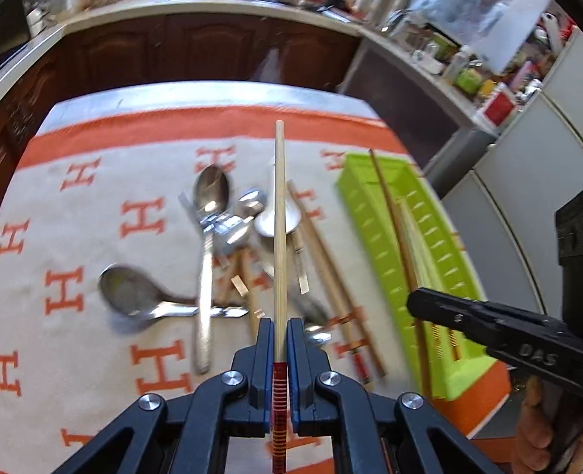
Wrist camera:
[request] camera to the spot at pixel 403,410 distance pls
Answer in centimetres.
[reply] 5.9 cm
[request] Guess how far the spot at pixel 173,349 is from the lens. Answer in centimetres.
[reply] 18.3 cm
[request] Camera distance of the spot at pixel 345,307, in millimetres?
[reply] 249 mm
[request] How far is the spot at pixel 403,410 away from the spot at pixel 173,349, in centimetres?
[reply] 18.3 cm
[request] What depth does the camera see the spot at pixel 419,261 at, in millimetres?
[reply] 313 mm
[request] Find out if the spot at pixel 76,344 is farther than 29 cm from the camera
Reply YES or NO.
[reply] NO
